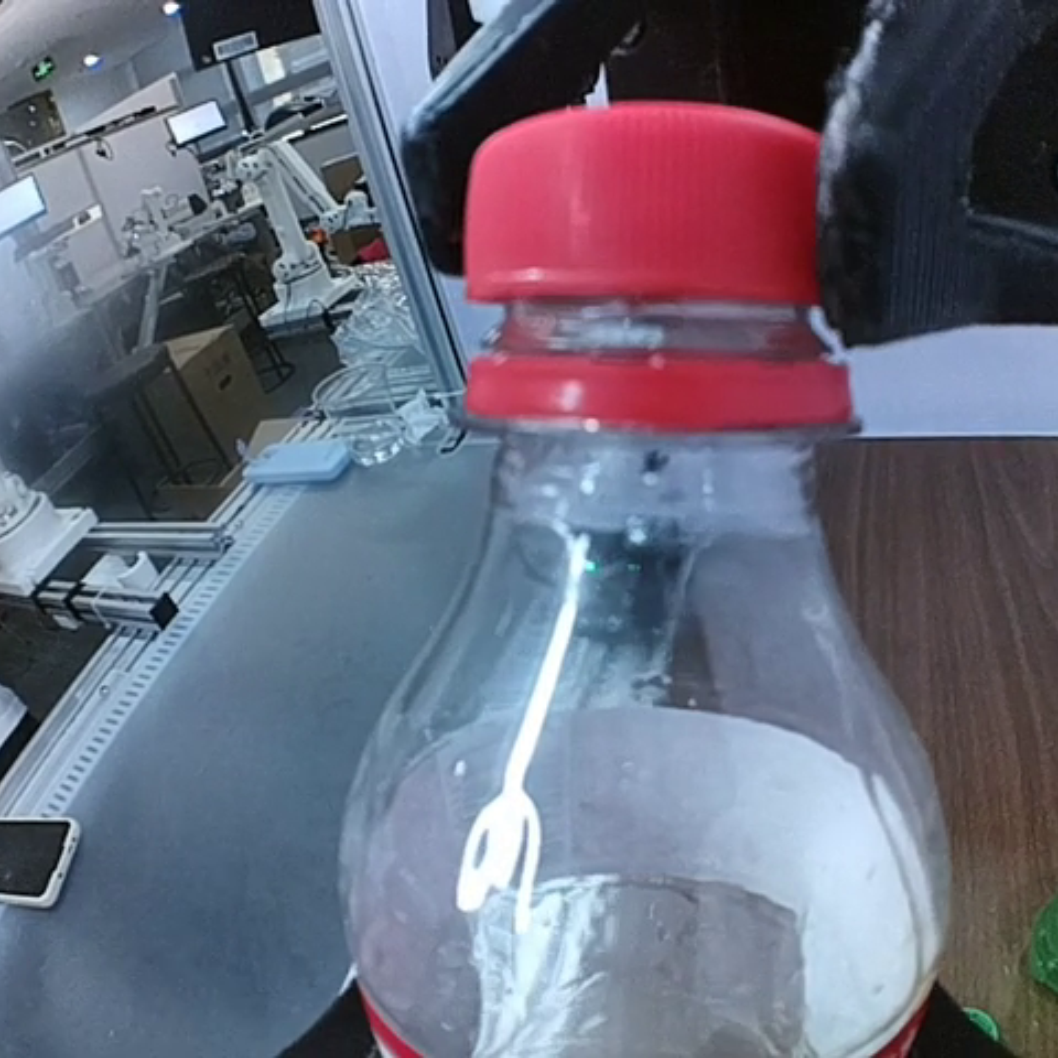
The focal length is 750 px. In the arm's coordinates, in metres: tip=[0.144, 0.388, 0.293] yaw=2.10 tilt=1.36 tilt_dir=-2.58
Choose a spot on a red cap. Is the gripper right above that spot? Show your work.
Red cap: at (633, 199)
Where the gripper would land: (640, 925)
Offset right in the image ≈ 0.015 m
Offset up in the image ≈ 0.012 m
Image right, in the arm's axes = (cos(yaw), sin(yaw)) = (cos(2.10), sin(2.10)) = (-0.505, 0.863)
Image up, in the arm's axes = (-sin(yaw), cos(yaw)) = (-0.863, -0.505)
Move = offset right · image right + offset up · image up = 0.015 · (-0.505, 0.863) + 0.012 · (-0.863, -0.505) = (-0.018, 0.007) m
Goal = tip + move = (0.144, 0.388) + (-0.018, 0.007) = (0.126, 0.395) m
Distance to move = √((-0.018)² + 0.007²) = 0.019 m
Lined up (within 0.02 m)? 0.019 < 0.02, so yes
